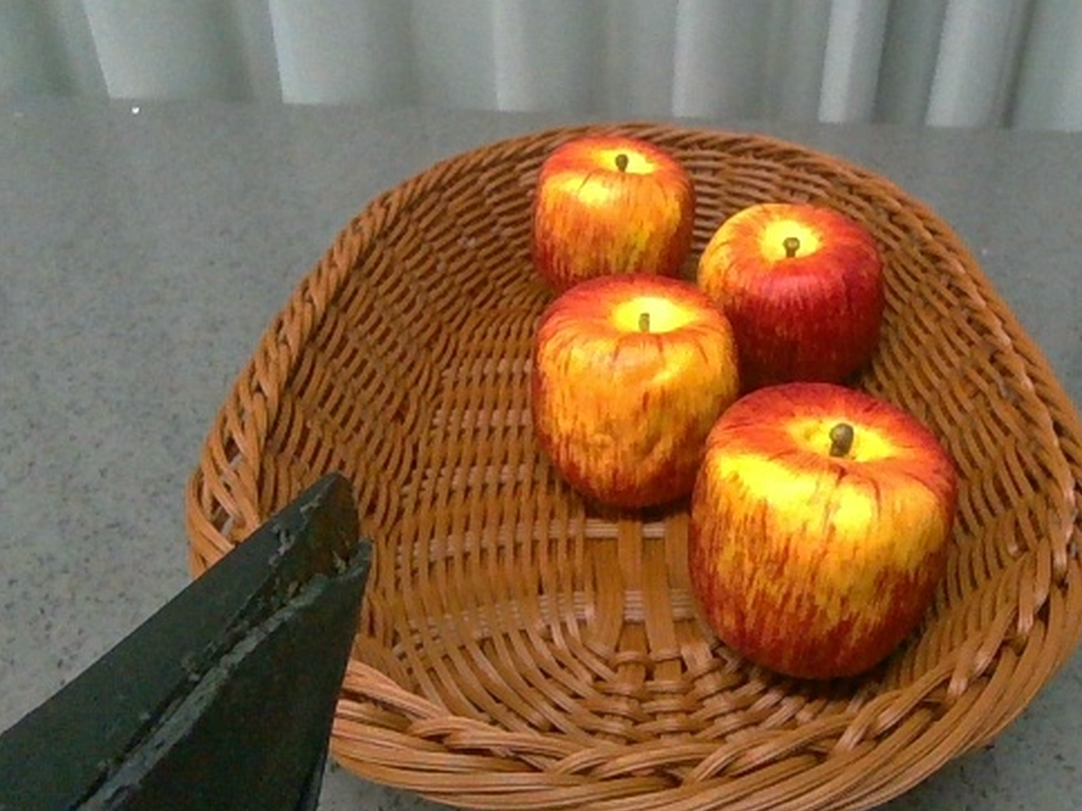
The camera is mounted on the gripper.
The physical width of the apple at <823, 496> comes out to 6.2 centimetres.
From where the picture was taken, the wicker basket is about 23.7 centimetres away.
The camera sees the apple at <823, 496> at a depth of 20.3 centimetres.
